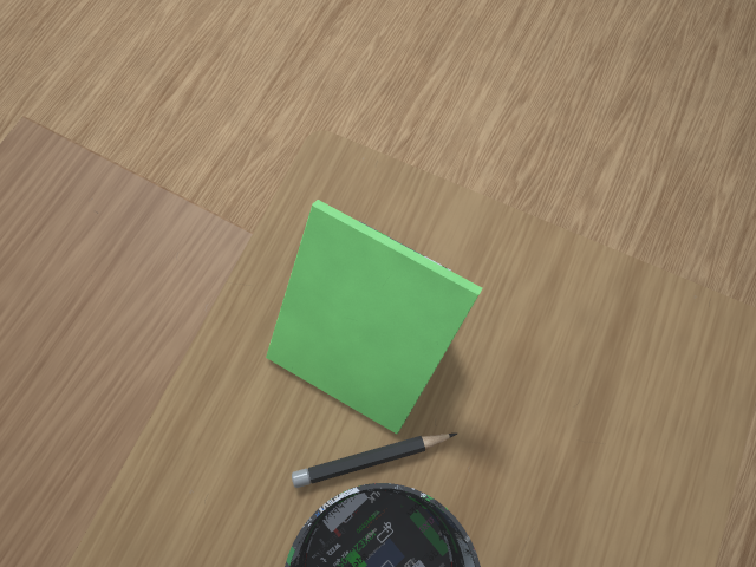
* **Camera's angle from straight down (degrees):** 18
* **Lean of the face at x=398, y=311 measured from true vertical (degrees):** 36
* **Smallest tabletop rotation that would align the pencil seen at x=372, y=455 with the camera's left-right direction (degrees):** 15
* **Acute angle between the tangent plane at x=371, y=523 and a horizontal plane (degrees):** 0
